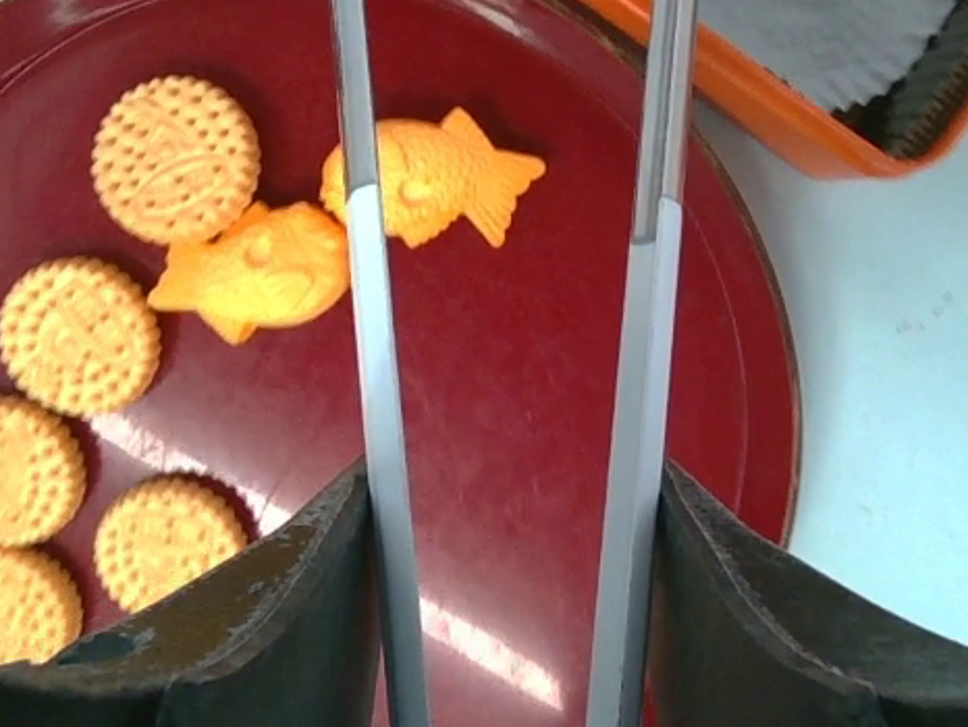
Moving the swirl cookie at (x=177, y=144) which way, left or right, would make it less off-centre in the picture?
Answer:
Right
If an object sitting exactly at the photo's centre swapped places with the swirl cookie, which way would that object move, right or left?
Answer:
Left
